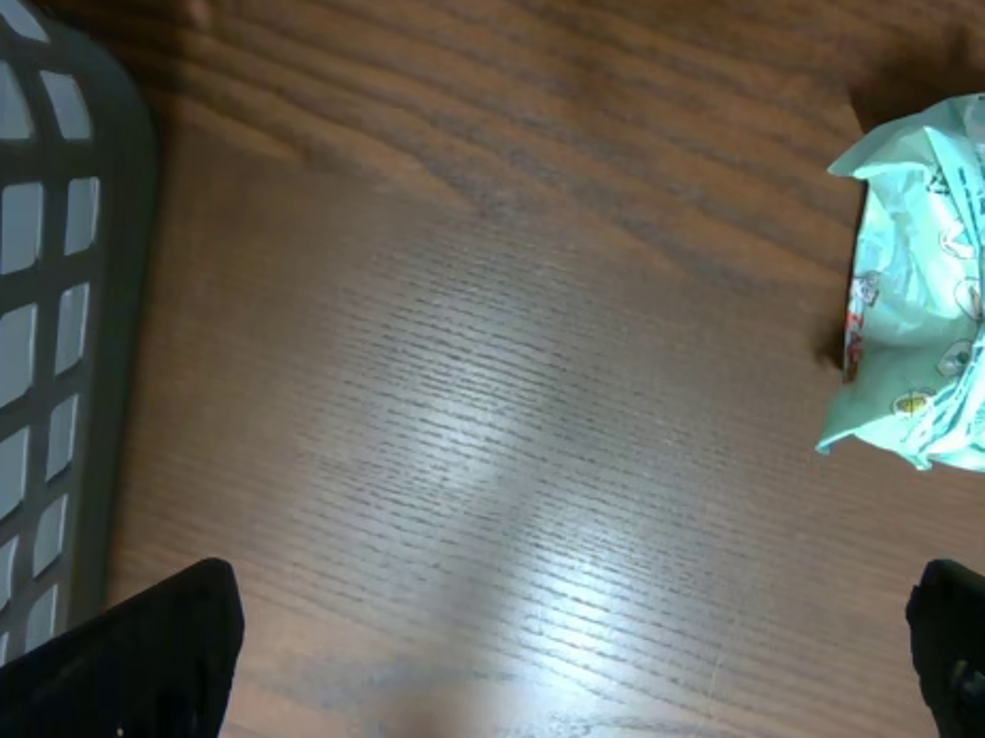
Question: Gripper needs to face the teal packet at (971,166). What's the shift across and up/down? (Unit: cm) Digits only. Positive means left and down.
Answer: (-10.7, -3.7)

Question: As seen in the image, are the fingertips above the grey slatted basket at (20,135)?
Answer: no

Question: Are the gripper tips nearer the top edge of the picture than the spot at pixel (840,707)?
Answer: yes

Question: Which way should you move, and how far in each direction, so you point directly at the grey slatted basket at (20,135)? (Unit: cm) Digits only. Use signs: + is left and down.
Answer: (12.8, -4.9)

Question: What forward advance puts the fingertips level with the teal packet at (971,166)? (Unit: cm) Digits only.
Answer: 11.5

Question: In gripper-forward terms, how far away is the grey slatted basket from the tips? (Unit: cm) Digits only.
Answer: 9.4

